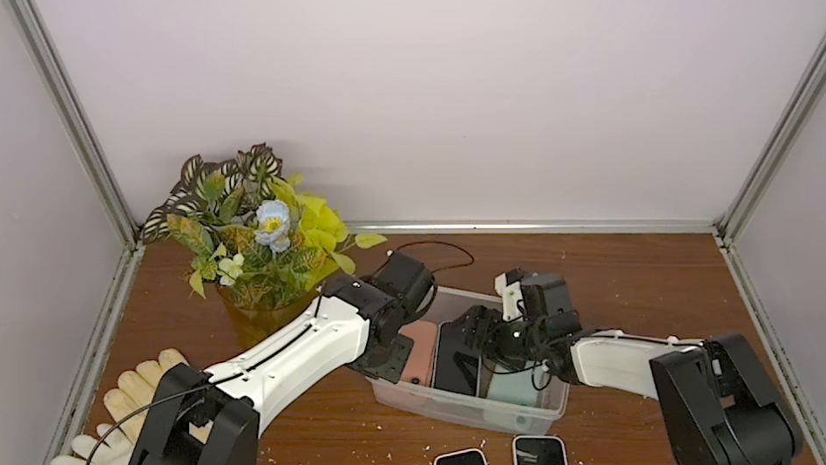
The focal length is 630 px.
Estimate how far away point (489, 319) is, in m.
0.930
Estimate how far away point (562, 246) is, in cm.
121.6
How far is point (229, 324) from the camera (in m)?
1.013
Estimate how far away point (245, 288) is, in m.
0.896
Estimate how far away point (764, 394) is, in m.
0.573
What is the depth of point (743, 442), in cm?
55.5
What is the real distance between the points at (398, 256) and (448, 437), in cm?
33.9
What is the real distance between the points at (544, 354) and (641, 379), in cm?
17.9
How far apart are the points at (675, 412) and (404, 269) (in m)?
0.332
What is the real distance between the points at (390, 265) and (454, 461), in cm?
33.6
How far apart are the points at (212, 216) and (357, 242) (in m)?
0.238
